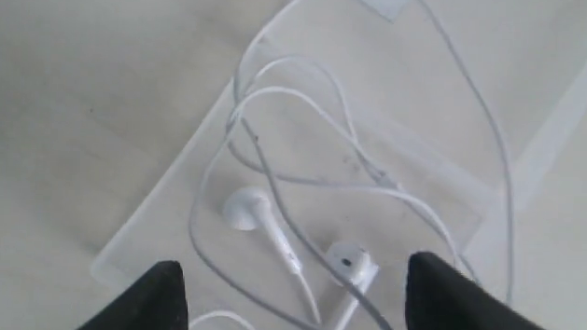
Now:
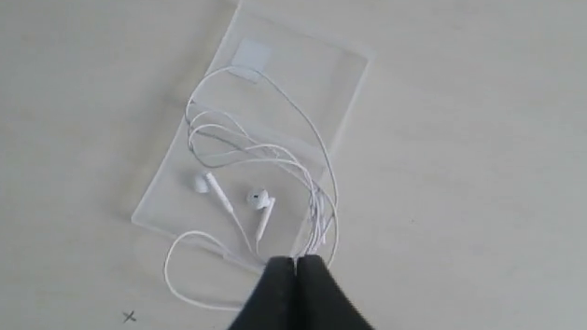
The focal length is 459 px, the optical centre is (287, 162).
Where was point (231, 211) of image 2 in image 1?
[299, 271]
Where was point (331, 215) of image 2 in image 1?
hidden
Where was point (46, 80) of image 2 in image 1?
out of view
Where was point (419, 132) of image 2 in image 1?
out of view
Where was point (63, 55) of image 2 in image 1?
out of view
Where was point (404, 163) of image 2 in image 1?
out of view
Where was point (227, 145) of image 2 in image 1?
[307, 140]
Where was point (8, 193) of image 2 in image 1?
out of view
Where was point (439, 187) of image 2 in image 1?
out of view
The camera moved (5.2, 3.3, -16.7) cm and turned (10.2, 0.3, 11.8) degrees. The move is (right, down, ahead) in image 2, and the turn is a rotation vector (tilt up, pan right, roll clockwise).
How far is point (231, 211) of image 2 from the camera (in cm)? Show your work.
Match in image 1: (299, 271)
Lens distortion: small
With the camera's turn undone = (299, 271) rotated by (-10.2, -0.3, -11.8) degrees = (329, 357)
Parallax in y = 357 - 211 = 146 px
Pixels from centre = 357 - 162 = 195 px
Depth = (focal length * move down - pixels from centre * move ahead) / parallax = (459 * 3.3 - 195 * (-16.7)) / 146 = (1514.7 - (-3256.5)) / 146 = 4771.2 / 146 = 32.7 cm
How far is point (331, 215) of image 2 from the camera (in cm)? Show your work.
Match in image 1: hidden, so can't triangulate
Depth by eye: about 32.9 cm
